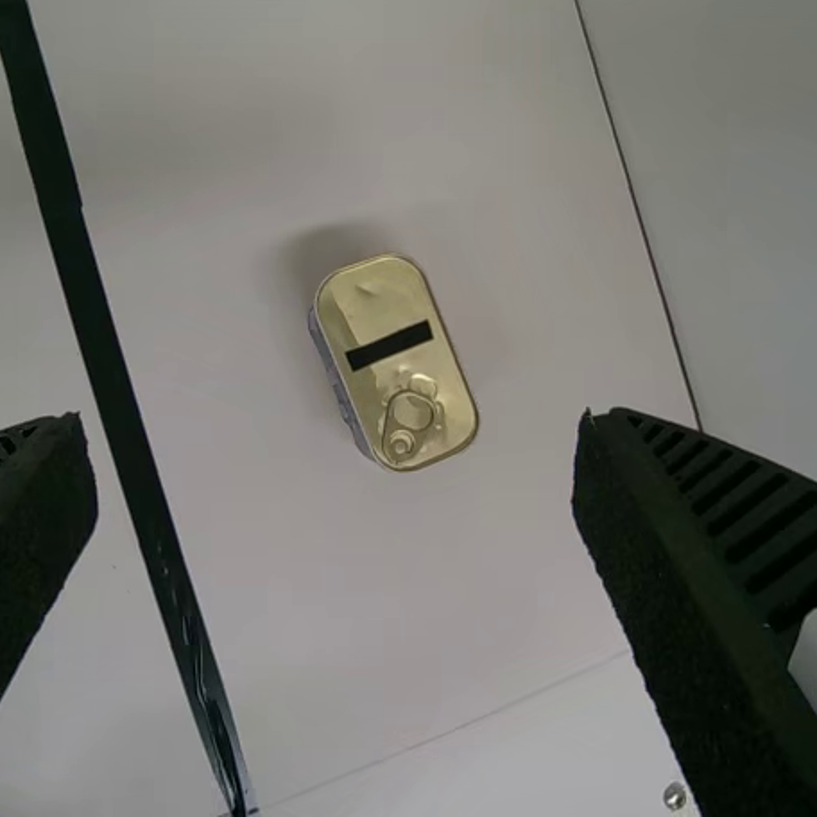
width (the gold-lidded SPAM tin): 6.0 cm
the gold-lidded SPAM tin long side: 10.1 cm
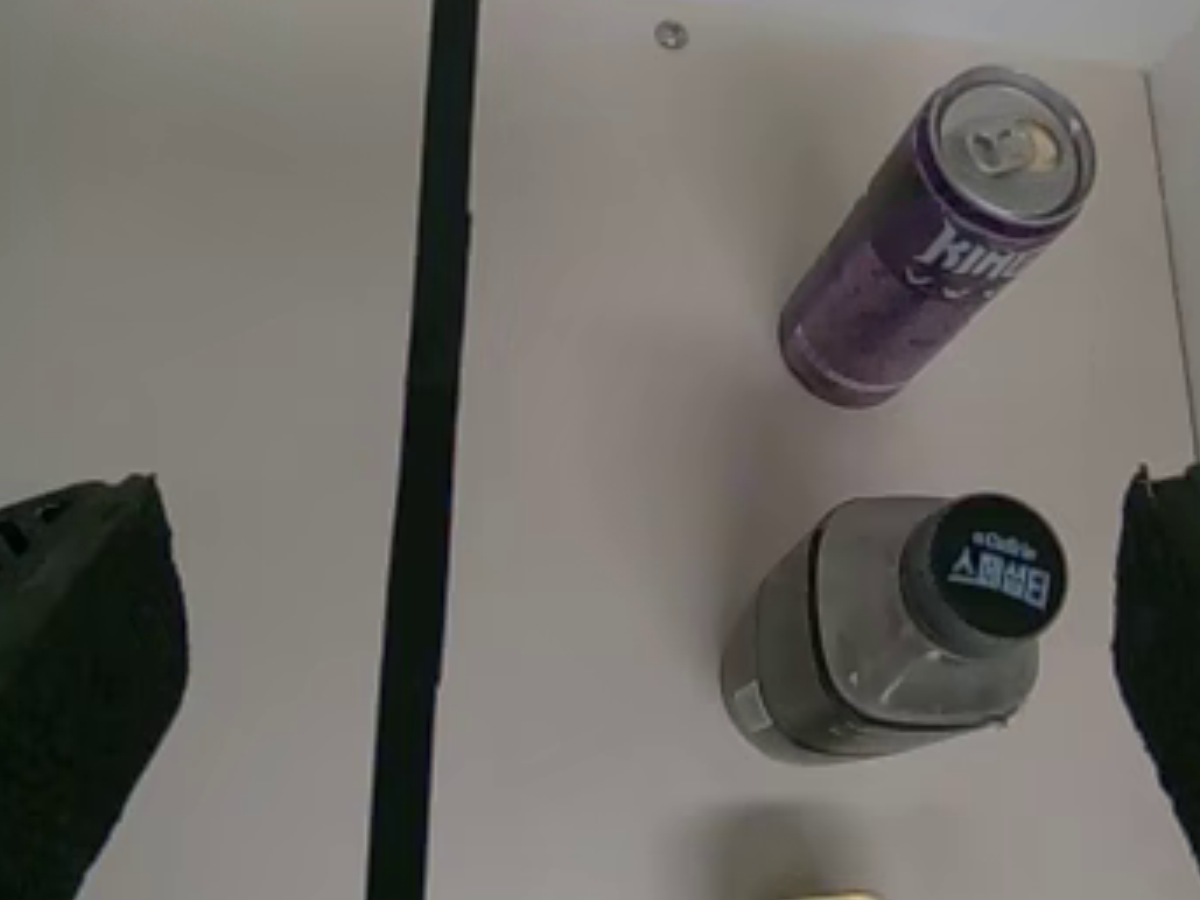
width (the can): 5.4 cm
